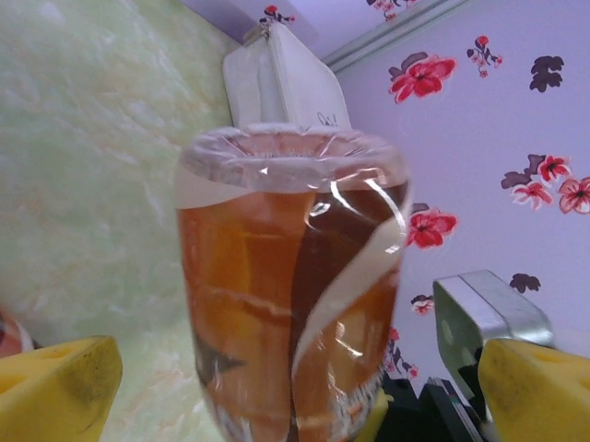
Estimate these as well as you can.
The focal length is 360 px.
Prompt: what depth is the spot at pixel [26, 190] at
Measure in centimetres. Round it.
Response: 24

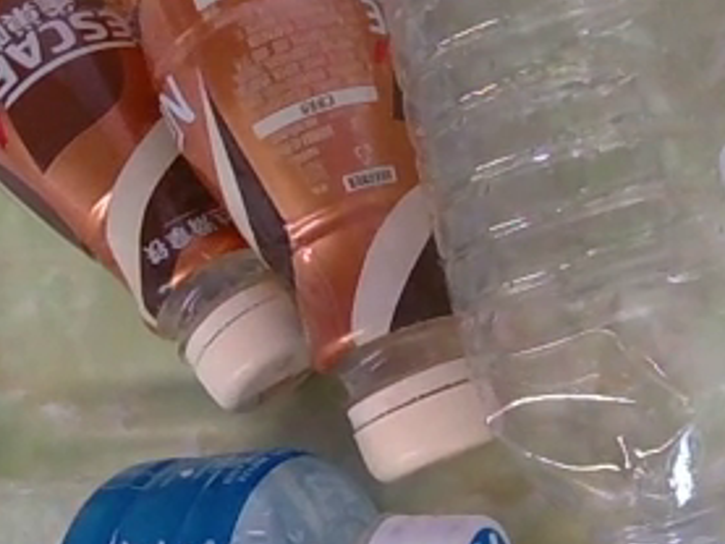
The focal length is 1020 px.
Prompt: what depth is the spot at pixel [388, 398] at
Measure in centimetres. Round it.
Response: 22

